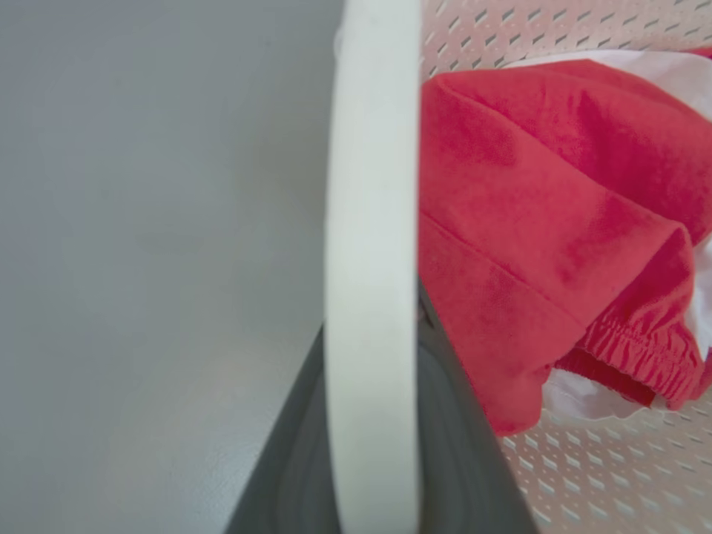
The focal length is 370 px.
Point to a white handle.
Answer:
[370, 222]

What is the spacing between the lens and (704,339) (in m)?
0.14

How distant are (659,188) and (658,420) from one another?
4.74 inches

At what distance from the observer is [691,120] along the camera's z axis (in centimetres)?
11.8

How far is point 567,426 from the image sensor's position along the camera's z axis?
0.17m

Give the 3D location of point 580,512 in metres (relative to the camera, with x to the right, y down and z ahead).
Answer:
(0.083, 0.092, 0.130)

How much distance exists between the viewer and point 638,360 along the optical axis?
13.7cm

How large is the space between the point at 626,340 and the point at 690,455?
2.69 inches

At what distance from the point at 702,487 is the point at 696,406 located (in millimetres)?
60

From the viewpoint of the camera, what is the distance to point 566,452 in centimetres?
15.9

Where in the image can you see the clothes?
[562,222]

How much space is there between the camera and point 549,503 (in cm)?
13.7

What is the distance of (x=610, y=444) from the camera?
0.524 ft

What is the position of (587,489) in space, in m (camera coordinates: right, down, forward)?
(0.092, 0.089, 0.140)

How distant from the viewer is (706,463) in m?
0.14
